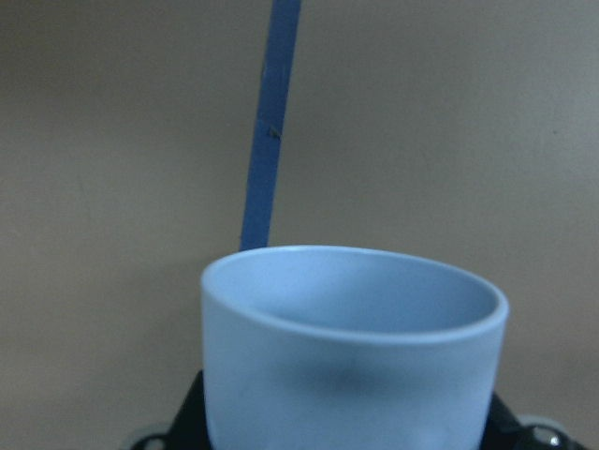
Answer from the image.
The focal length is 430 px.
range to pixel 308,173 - 6.5in
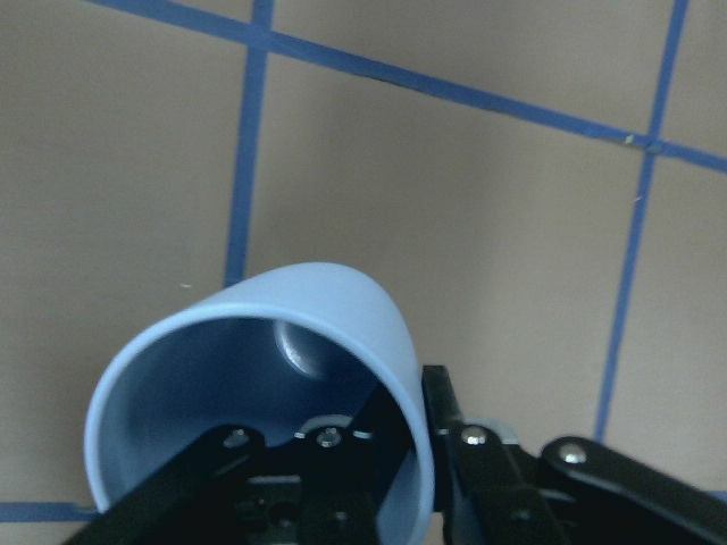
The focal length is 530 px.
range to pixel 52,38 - 8.6in
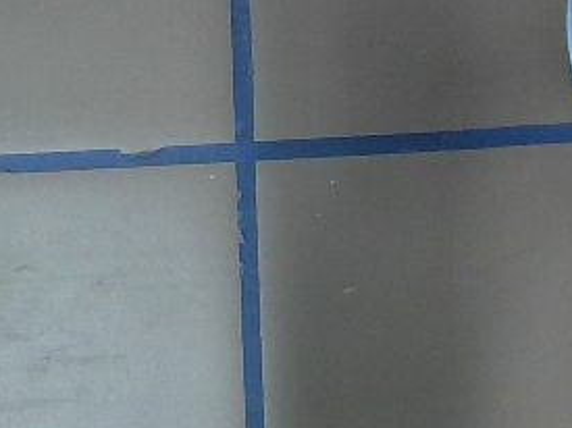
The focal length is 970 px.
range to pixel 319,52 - 19.4in
